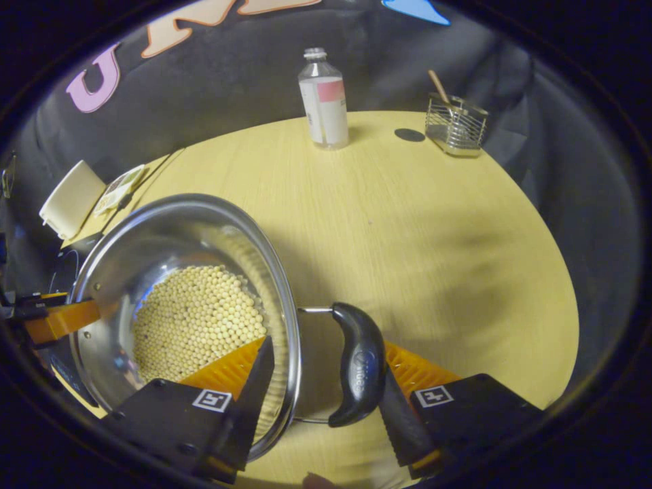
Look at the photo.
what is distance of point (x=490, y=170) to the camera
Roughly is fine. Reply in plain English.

The depth is 26 centimetres.

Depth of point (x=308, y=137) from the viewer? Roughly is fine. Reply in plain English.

About 35 centimetres from the camera.

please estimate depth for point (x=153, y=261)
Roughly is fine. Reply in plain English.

The camera is 20 centimetres from point (x=153, y=261).

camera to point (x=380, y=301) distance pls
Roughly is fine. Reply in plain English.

About 18 centimetres from the camera.

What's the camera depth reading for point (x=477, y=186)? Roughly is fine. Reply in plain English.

Roughly 24 centimetres from the viewpoint.

